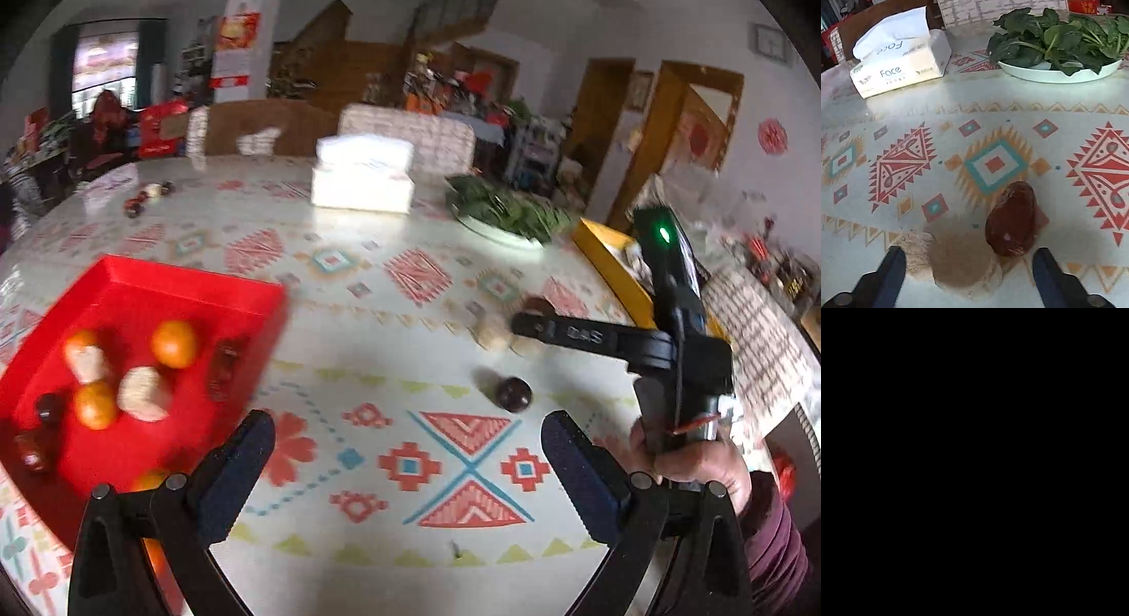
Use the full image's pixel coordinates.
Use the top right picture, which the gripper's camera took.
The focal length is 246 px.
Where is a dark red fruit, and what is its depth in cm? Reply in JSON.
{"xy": [1012, 219], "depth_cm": 12.4}
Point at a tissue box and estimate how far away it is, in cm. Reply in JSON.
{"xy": [900, 61], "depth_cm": 28.9}
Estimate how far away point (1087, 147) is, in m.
0.171
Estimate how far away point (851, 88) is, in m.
0.421
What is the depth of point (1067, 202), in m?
0.149
